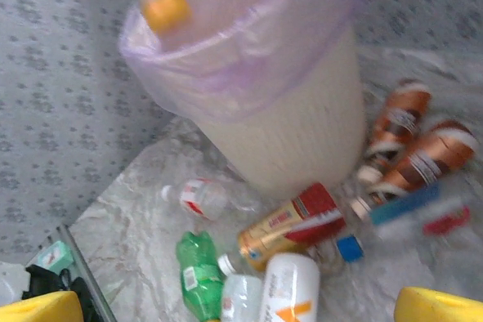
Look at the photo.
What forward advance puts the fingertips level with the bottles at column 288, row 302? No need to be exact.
About 20 cm along the axis.
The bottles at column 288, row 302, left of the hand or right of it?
From what I can see, right.
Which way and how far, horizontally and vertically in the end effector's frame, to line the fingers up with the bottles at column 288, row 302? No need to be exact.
The gripper should go 6 cm to the right and 20 cm down.
